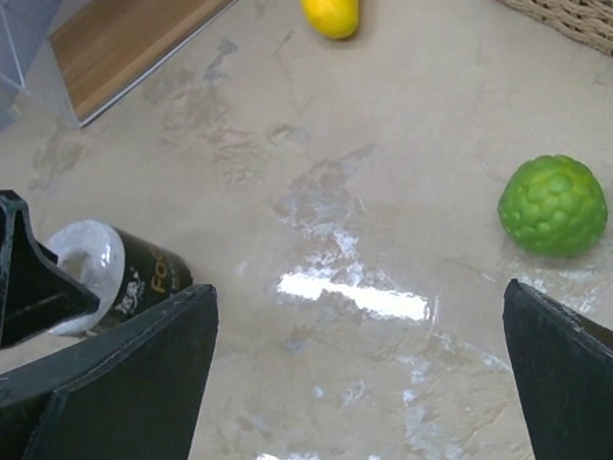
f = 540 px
Operator: Report the point-to-point distance between the point at (x=563, y=30) and the point at (x=351, y=288). Use cm.
Robot: 29.4
Operator: Can you measure the point at (x=52, y=128) to the point at (x=494, y=451), in cm?
Robot: 66.0
Operator: Say whether the point at (x=494, y=96) is located less than 100cm from the camera that shot this. Yes or no?
Robot: Yes
